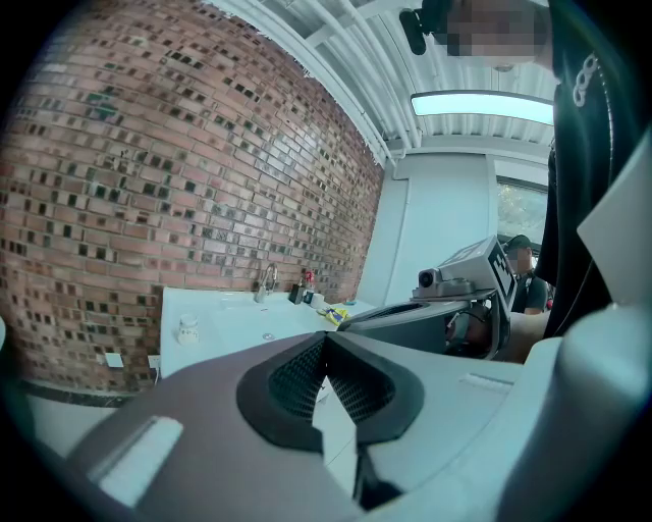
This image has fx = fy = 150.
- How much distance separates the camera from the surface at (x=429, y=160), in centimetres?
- Somewhere near 157.6 cm.
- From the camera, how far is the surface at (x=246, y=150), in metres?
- Maybe 0.662 m.
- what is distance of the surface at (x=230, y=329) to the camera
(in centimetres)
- I'd estimate 54.6 cm.
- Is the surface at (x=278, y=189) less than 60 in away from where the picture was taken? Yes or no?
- Yes
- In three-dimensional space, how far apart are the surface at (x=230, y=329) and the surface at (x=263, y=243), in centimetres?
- Looks like 50.9 cm.
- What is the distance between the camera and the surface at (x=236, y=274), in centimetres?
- Close to 78.7 cm.
